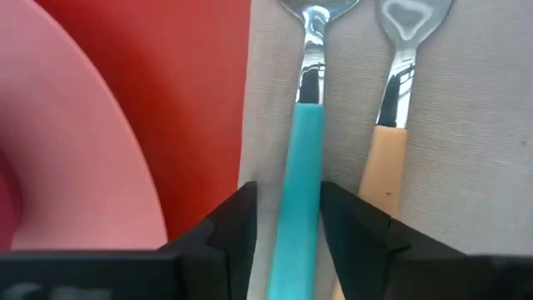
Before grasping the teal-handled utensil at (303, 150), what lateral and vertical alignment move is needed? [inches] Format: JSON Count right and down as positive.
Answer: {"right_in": 0.1, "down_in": -0.9}
